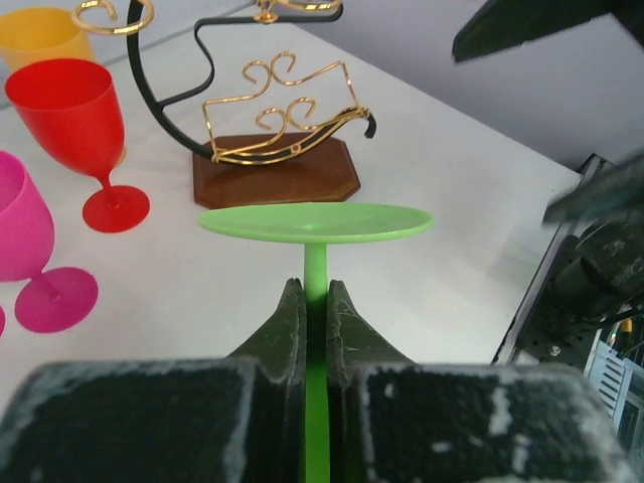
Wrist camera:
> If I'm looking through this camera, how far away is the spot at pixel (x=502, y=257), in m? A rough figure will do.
0.50 m from the camera.
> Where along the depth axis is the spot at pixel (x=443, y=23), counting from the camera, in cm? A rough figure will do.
I'd estimate 66 cm.
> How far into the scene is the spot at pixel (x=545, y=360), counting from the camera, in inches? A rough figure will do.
The depth is 16 in.
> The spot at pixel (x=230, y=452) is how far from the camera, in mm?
Roughly 37 mm from the viewpoint.
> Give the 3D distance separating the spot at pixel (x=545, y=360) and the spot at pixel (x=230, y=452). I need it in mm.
462 mm or so.
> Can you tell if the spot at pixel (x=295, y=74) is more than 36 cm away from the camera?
yes
